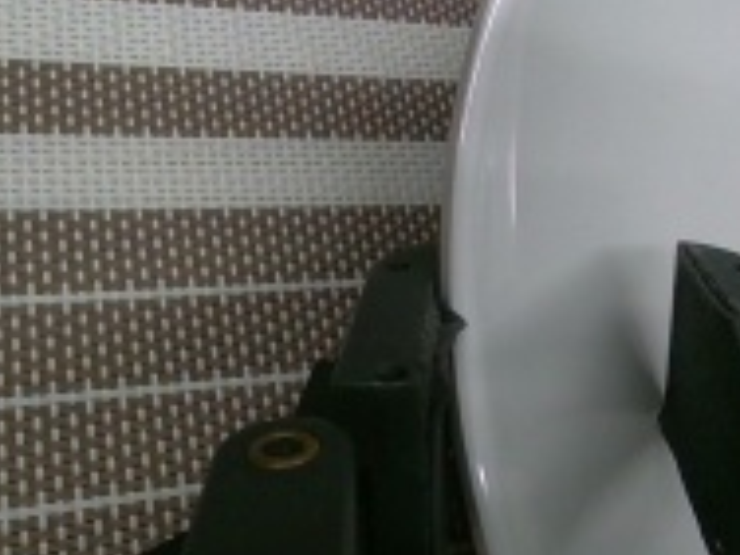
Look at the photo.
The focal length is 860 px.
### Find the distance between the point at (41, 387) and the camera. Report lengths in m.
0.11 m

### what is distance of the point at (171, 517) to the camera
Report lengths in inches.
4 in

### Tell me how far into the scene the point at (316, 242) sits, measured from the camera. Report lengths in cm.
12 cm

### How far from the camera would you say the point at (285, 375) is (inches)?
5 in

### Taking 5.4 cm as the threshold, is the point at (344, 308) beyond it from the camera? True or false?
True

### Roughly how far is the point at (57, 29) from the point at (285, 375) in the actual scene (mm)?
58 mm

